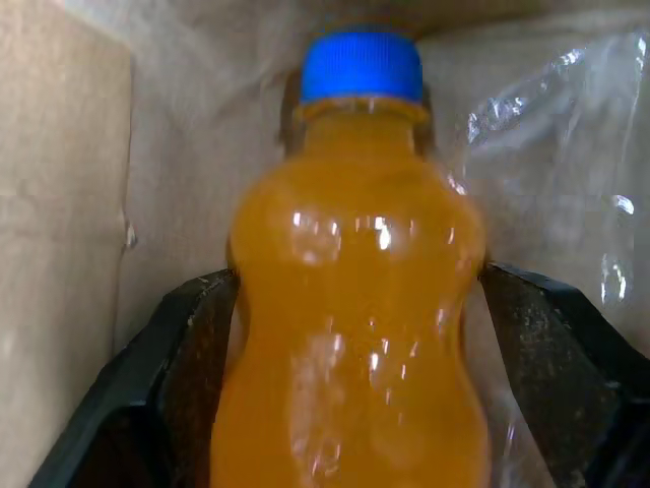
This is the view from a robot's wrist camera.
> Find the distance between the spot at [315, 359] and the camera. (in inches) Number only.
3.3
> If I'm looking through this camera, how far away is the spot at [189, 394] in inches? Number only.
2.7
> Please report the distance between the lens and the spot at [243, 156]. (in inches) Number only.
4.4
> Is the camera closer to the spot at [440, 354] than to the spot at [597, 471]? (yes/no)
no
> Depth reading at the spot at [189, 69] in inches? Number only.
4.0
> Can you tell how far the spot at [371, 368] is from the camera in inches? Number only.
3.3
